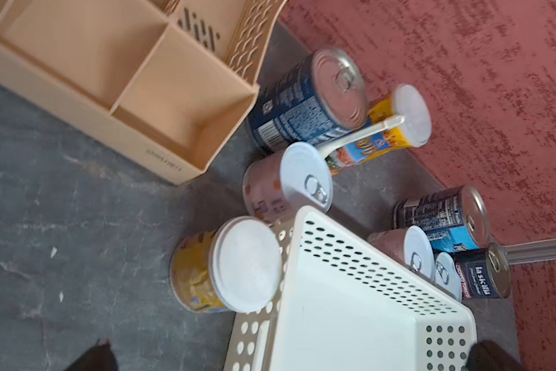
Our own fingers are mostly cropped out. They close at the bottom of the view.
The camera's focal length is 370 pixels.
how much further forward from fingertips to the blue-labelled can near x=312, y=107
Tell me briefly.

About 272 mm, forward only.

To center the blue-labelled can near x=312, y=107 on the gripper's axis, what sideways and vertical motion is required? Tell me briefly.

Move 20 mm to the right and 35 mm down.

